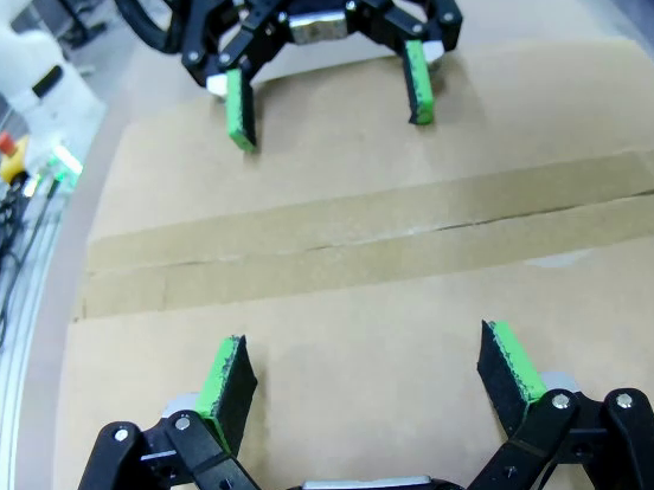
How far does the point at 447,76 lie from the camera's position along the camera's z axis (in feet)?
0.711

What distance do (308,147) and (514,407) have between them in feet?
0.515

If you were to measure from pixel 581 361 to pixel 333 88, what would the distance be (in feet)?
0.611

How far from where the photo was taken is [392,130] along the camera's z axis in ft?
0.678

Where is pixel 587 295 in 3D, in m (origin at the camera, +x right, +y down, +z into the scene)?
(0.095, 0.019, 0.137)

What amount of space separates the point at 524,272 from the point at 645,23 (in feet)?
7.874

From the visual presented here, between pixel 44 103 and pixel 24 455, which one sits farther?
pixel 44 103

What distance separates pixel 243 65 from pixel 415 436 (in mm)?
196

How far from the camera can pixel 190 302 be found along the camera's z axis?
0.608ft

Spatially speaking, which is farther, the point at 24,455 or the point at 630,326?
the point at 24,455

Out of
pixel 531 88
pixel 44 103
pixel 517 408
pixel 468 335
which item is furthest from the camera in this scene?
pixel 44 103

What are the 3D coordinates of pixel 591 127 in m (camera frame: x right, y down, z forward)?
(0.130, -0.058, 0.180)

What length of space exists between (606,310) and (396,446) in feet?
0.291

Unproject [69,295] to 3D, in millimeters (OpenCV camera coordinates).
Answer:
(-229, 45, 335)

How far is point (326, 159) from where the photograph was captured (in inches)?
8.15

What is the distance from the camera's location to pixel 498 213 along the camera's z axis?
0.564 ft

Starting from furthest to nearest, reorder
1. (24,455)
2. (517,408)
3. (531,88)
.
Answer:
(24,455)
(531,88)
(517,408)

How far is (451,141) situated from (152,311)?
0.162m

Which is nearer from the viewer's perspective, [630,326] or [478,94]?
[630,326]

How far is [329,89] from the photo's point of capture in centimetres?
23.2

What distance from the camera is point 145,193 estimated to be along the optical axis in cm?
22.2

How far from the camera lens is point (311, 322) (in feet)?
0.523

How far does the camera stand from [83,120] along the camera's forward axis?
1.836 ft
